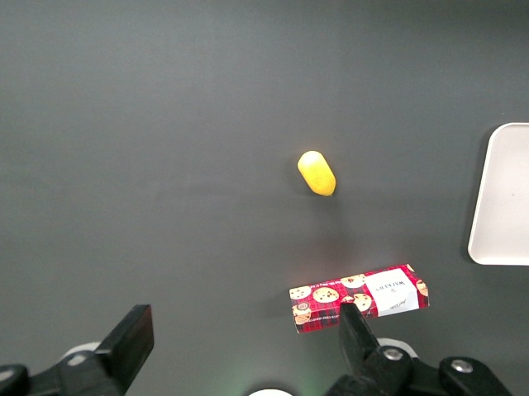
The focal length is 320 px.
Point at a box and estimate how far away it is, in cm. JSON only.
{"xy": [392, 290], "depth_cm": 55.3}
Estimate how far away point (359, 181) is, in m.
0.580
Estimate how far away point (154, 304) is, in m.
0.657
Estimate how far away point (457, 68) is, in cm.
53.3
